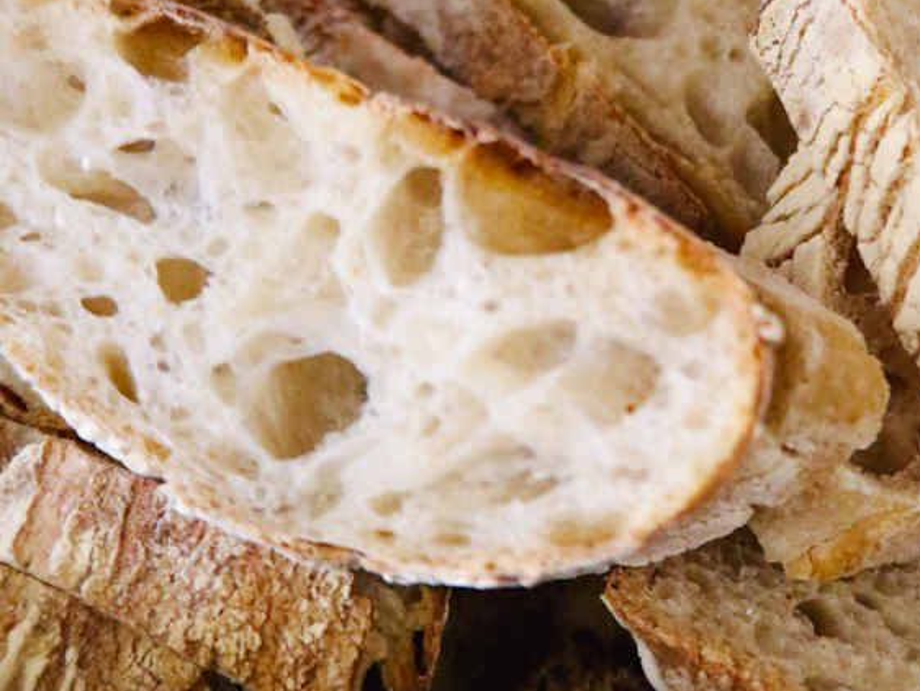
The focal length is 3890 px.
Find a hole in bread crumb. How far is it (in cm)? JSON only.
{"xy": [526, 208], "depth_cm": 50.0}
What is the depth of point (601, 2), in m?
0.604
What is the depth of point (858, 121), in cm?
52.4
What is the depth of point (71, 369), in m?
0.513
